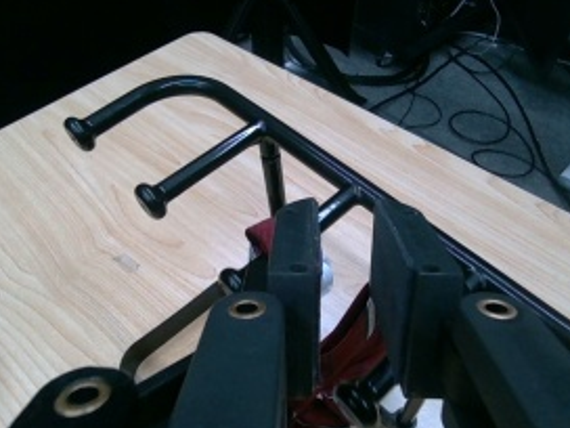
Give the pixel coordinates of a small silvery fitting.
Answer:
[325, 275]

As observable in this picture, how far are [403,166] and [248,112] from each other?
274mm

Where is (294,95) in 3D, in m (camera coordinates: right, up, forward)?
(0.011, 0.126, 0.486)

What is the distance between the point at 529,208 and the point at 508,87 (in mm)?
1360

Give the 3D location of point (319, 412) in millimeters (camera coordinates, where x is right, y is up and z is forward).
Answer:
(17, -97, 219)

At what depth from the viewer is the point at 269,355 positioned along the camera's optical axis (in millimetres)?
62

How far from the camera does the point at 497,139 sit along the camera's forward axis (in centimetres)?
137.0

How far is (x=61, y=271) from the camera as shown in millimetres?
352

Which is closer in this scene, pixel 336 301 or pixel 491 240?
pixel 336 301

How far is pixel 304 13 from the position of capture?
1512 mm

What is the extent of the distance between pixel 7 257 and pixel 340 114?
321 mm

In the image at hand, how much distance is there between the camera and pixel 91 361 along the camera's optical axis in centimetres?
30.5

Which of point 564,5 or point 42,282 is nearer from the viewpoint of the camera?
point 42,282

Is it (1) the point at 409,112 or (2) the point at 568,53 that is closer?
(1) the point at 409,112

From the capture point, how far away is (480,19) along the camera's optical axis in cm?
168.1

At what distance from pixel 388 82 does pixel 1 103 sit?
1.137m

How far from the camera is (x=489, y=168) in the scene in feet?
4.245

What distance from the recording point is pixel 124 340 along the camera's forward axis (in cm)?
31.3
